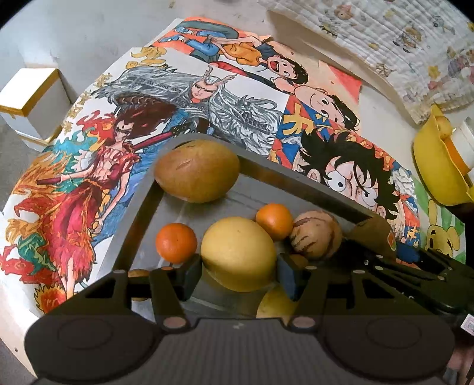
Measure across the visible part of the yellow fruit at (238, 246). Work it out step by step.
True span ~ 5.1 cm
Endpoints: (232, 290), (243, 218)
Span in the image = sqrt((243 - 232)**2 + (290 - 218)**2) = 73 px
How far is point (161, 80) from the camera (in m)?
0.239
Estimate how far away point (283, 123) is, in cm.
26.2
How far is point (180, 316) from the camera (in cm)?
6.3
